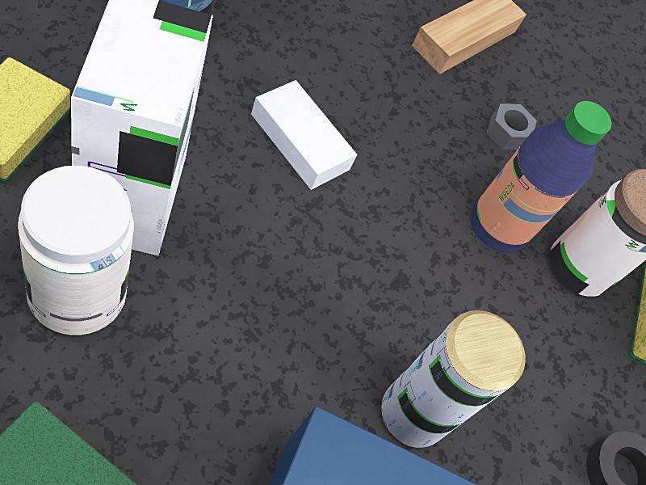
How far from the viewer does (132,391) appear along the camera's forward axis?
22.14 inches

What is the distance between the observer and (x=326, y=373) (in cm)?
60.7

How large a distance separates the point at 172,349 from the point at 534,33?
52.6 cm

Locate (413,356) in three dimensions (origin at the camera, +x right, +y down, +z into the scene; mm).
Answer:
(71, 89, 633)

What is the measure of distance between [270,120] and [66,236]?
0.257 m

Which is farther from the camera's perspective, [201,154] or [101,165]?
[201,154]

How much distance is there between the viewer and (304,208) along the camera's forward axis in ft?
2.212

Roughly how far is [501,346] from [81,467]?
0.889ft

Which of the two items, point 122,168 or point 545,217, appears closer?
point 122,168

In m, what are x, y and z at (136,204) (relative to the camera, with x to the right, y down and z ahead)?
(-0.129, -0.026, 0.561)

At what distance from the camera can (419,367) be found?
20.99 inches

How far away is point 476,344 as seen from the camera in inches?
19.47

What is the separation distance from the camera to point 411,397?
546 millimetres

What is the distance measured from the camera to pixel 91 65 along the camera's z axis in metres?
0.486

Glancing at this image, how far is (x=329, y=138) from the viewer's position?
26.98 inches

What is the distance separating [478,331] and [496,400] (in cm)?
15.4

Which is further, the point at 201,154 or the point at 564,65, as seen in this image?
the point at 564,65
